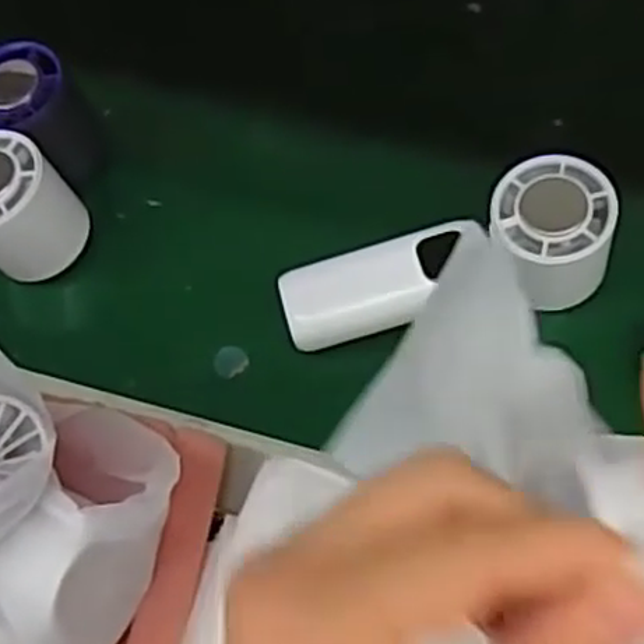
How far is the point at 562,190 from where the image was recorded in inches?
16.84

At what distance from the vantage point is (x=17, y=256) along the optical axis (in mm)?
465

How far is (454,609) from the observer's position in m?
0.19

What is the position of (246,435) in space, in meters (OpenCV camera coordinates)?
(-0.033, 0.050, 0.415)

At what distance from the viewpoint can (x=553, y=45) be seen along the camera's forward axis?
68.1 centimetres

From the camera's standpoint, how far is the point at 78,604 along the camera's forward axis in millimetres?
339

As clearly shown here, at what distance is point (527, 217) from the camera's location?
0.43 m

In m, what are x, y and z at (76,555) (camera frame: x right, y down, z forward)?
(-0.088, 0.083, 0.337)

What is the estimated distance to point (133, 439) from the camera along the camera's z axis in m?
0.39

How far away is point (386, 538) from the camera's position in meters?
0.19

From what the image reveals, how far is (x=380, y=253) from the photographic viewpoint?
44.6 centimetres

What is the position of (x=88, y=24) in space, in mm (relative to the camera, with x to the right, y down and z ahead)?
(-196, -249, 798)

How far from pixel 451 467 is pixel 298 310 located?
0.799 ft

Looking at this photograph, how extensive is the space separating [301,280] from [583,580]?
275 mm

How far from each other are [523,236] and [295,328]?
0.11 m

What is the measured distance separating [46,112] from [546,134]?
1.254 ft
